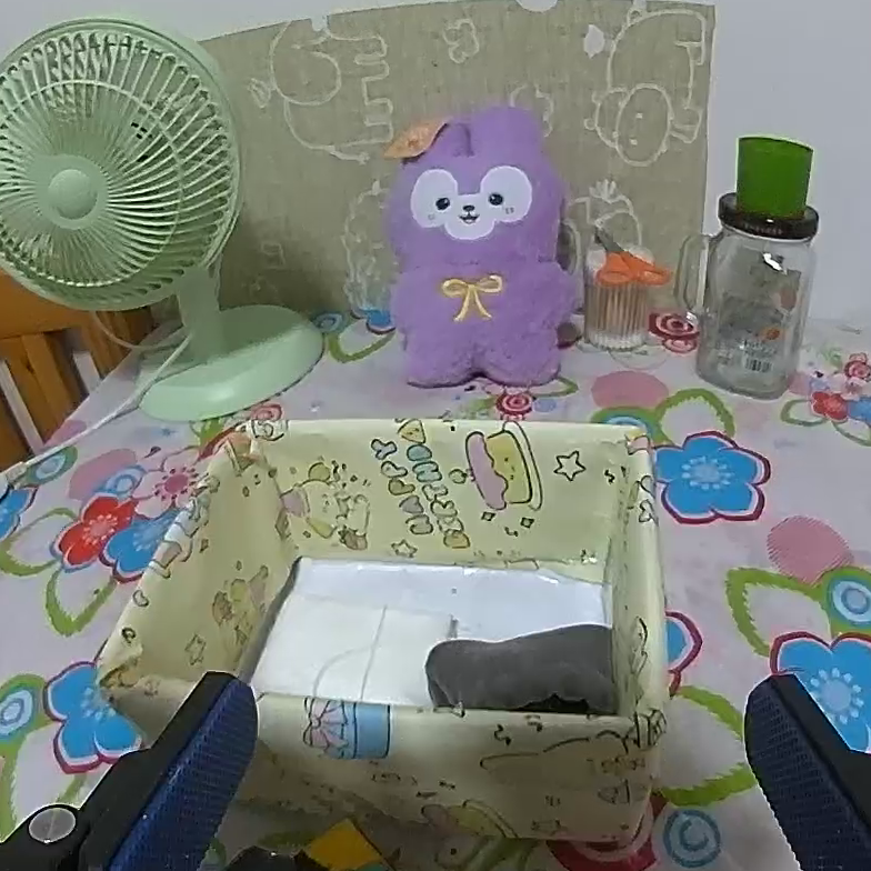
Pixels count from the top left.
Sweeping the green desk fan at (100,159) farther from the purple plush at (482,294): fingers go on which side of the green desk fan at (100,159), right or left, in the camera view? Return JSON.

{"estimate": "right"}

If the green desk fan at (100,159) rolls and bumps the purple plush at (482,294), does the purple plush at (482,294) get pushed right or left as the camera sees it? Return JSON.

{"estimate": "right"}

